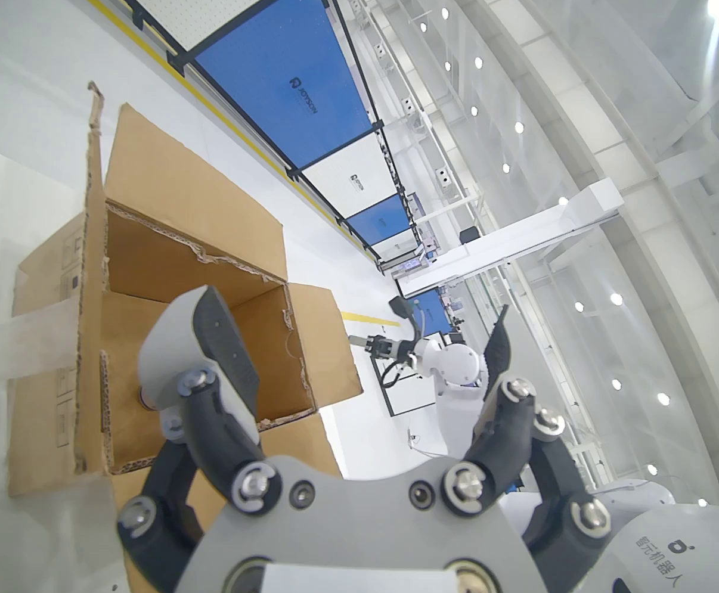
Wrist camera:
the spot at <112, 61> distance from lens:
4.2 feet.
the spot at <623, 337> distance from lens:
17.1 feet.
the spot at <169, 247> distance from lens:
1.1 feet.
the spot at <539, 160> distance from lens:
17.7 feet.
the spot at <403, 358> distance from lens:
2.0 feet.
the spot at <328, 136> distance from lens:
8.8 feet.
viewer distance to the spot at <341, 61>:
6.7 feet.
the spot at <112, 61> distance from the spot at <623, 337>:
25.3 feet.
